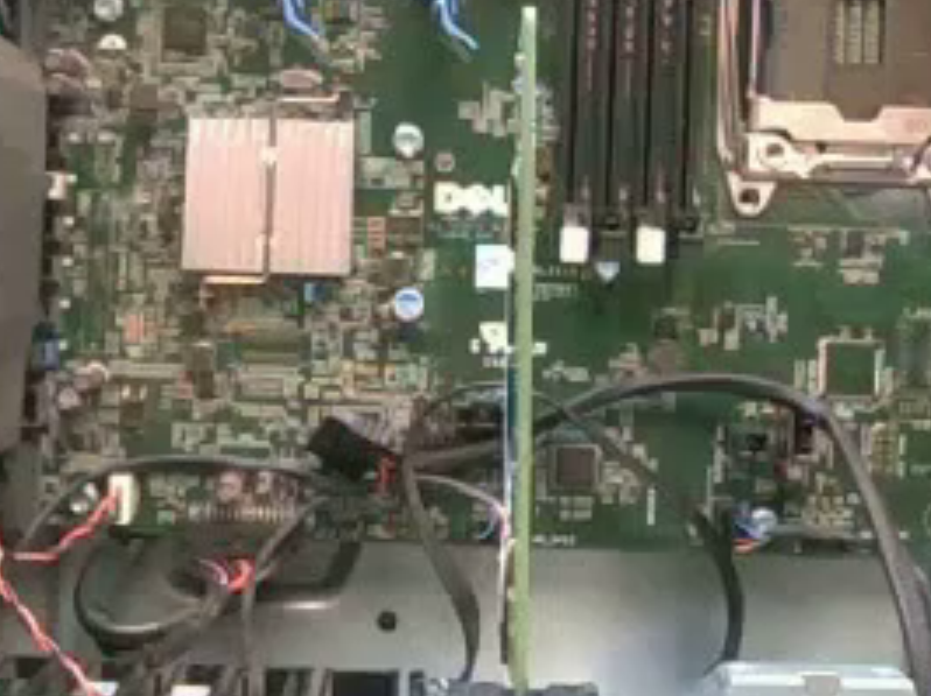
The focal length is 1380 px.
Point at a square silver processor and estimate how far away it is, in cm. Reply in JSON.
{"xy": [267, 183], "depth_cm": 36.9}
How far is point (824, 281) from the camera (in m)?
0.374
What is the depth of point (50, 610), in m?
0.366
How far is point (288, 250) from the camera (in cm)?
36.7
